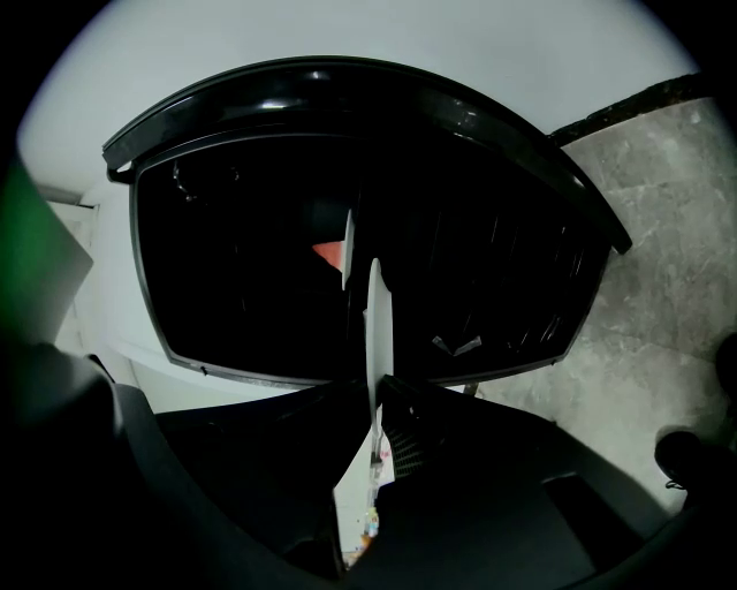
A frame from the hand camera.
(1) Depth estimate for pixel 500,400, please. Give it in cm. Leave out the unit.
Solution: 61.3
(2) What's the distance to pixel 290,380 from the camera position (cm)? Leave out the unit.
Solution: 24.3
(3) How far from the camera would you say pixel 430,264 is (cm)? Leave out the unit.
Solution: 46.5
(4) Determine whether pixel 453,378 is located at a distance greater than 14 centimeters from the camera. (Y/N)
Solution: Y.
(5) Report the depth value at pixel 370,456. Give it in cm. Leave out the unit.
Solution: 94.3
